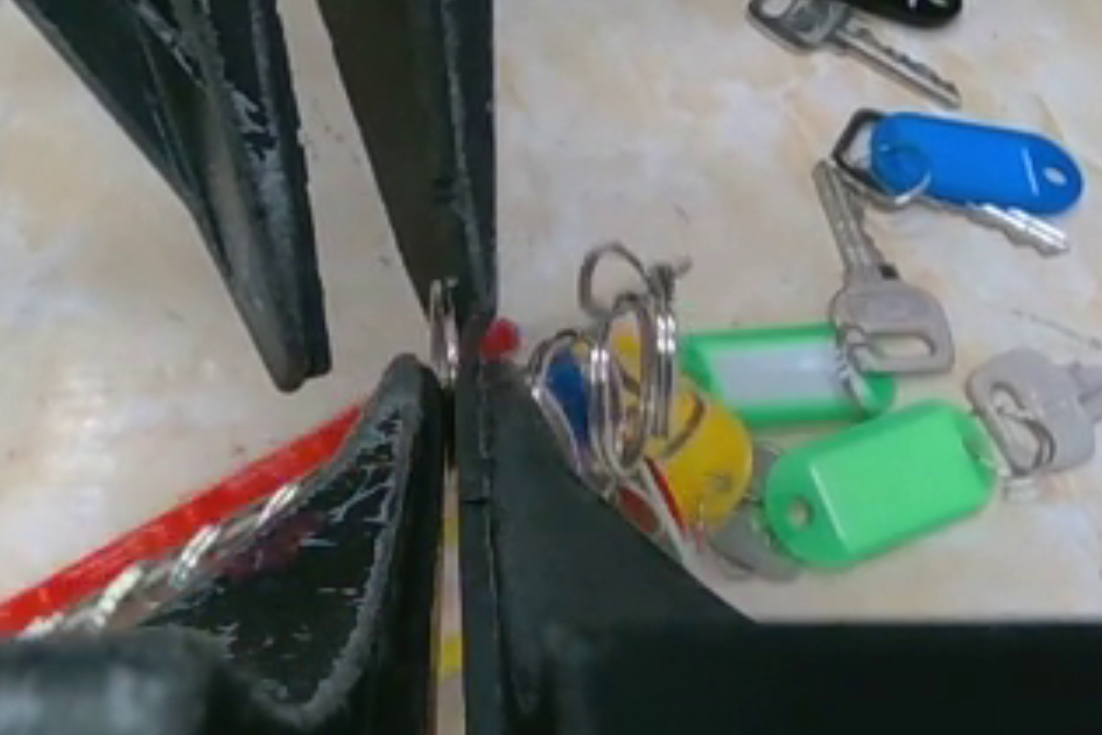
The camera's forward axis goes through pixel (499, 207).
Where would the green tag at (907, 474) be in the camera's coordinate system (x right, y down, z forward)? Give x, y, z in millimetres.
(75, 49, 252)
